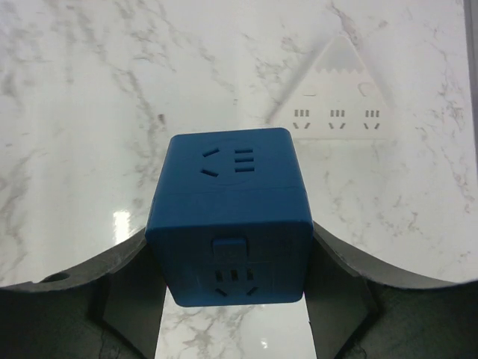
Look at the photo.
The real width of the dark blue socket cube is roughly 0.056 meters.
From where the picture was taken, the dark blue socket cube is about 0.099 meters away.
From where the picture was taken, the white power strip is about 0.332 meters away.
